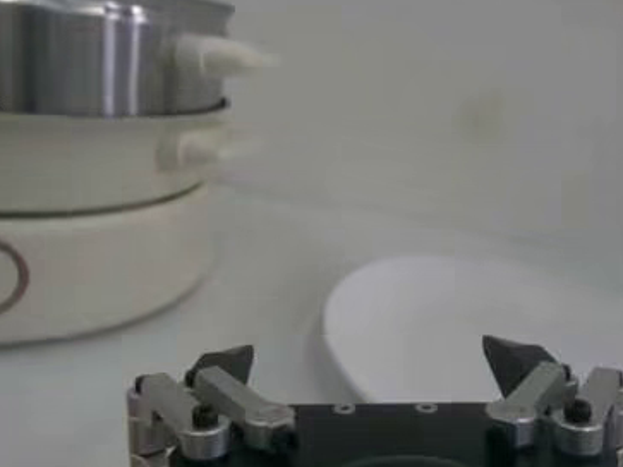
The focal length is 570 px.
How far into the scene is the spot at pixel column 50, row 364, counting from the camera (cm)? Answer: 35.6
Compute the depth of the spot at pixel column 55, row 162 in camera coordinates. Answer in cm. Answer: 32.7
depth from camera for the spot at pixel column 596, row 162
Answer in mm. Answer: 664
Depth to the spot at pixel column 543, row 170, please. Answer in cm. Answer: 68.0
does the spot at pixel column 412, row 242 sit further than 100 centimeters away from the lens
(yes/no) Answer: No
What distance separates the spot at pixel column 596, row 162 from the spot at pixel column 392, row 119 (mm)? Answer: 254
